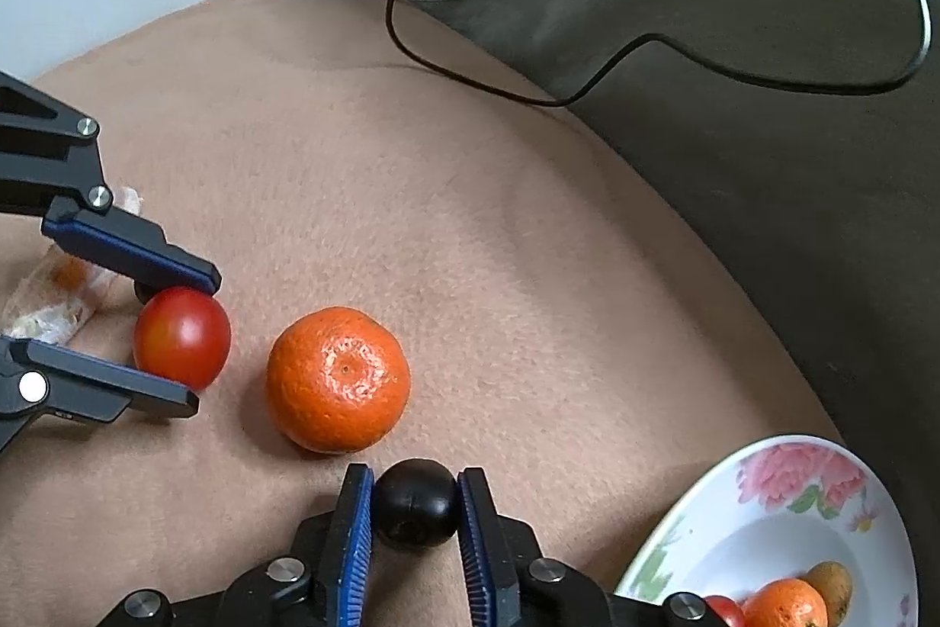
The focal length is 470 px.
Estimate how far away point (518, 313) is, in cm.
16.5
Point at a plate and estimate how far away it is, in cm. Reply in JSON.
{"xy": [780, 483], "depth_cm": 11.7}
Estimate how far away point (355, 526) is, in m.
0.092
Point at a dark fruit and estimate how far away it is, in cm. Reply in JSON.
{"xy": [414, 504], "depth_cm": 11.1}
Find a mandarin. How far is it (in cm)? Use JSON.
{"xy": [338, 381], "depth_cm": 11.8}
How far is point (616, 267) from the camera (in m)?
0.178
